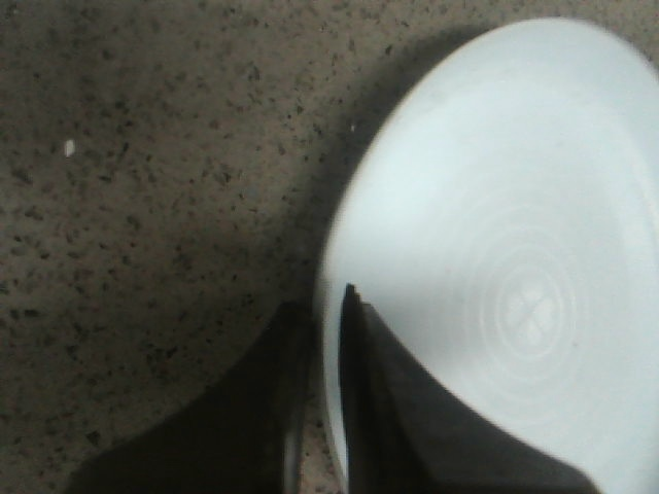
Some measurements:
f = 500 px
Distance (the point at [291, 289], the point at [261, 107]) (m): 0.052
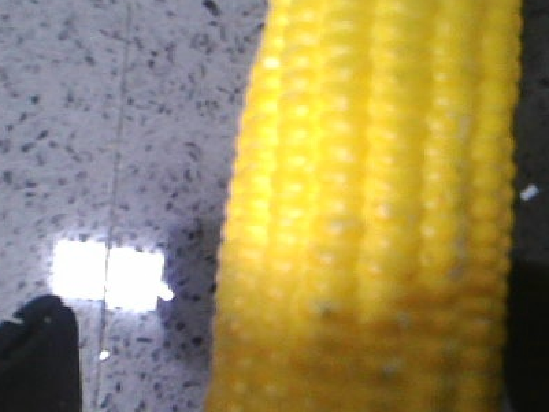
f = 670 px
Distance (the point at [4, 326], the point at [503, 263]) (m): 0.075
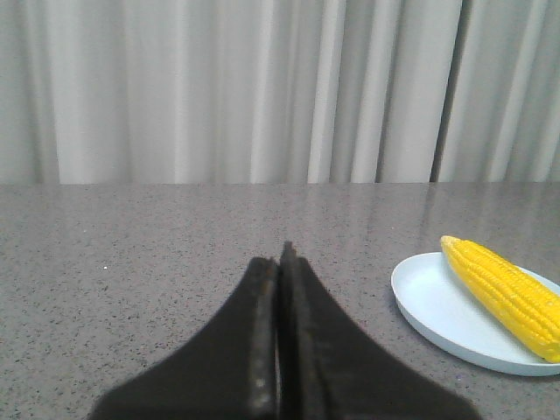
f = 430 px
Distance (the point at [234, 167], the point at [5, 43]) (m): 0.392
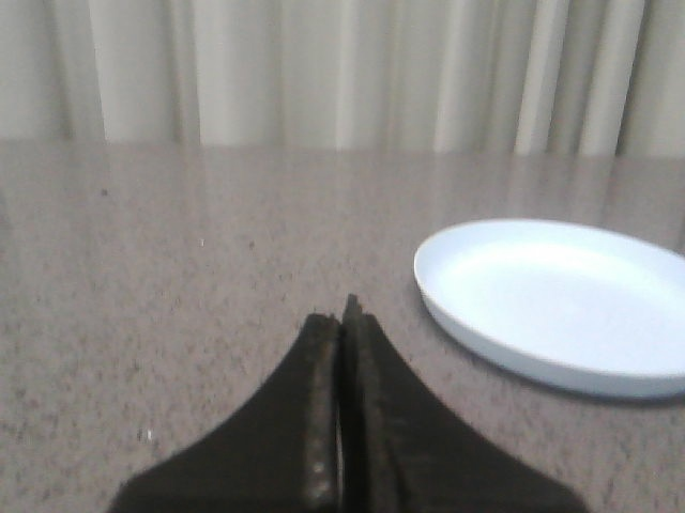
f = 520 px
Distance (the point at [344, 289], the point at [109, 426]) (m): 0.162
